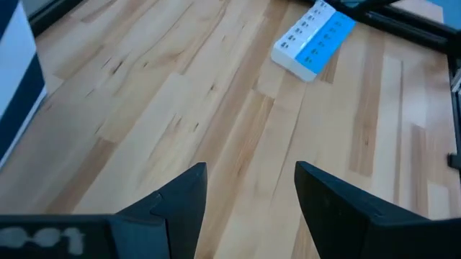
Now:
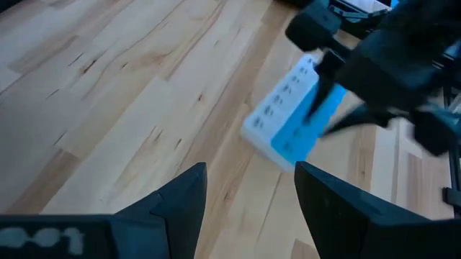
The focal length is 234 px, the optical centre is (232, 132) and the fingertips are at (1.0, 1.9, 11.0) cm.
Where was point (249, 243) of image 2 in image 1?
[263, 208]
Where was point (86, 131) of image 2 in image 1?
[119, 121]
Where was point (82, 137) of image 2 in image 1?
[116, 126]
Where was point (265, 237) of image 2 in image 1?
[277, 202]
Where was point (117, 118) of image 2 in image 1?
[143, 109]
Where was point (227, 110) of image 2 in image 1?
[237, 95]
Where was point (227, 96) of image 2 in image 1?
[237, 84]
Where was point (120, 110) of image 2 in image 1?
[145, 102]
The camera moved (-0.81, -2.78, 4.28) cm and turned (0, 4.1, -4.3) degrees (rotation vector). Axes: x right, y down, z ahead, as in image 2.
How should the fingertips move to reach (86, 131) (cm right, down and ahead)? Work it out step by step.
In image 1: (119, 121)
Lens distortion: small
Without the rotation = (119, 121) rotated by (0, -4.1, 4.3) degrees = (99, 111)
Shift in y = 111 - 131 = -20 px
Pixels from centre = 111 - 132 = -21 px
Depth = (focal length × move down - pixels from centre × move ahead) / shift = (234 × (-2.78) - (-21) × 4.28) / (-20) = (-650.52 - (-89.88)) / (-20) = -560.64 / (-20) = 28.0 cm
Right of the camera ≈ -17.6 cm
Down from the camera ≈ -0.1 cm
From the fingertips = (right, down, depth) - fingertips = (-17.6, -0.1, 28.0) - (1.0, 1.9, 11.0) = (-18.6, -2.0, 17.0) cm
Between the fingers? no
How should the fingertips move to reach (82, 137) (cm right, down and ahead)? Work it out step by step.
In image 1: (116, 126)
Lens distortion: small
Without the rotation = (116, 126) rotated by (0, -4.1, 4.3) degrees = (95, 116)
Shift in y = 116 - 137 = -21 px
Pixels from centre = 116 - 132 = -16 px
Depth = (focal length × move down - pixels from centre × move ahead) / shift = (234 × (-2.78) - (-16) × 4.28) / (-21) = (-650.52 - (-68.48)) / (-21) = -582.04 / (-21) = 27.7 cm
Right of the camera ≈ -17.9 cm
Down from the camera ≈ 0.7 cm
From the fingertips = (right, down, depth) - fingertips = (-17.9, 0.7, 27.7) - (1.0, 1.9, 11.0) = (-18.9, -1.2, 16.7) cm
Between the fingers? no
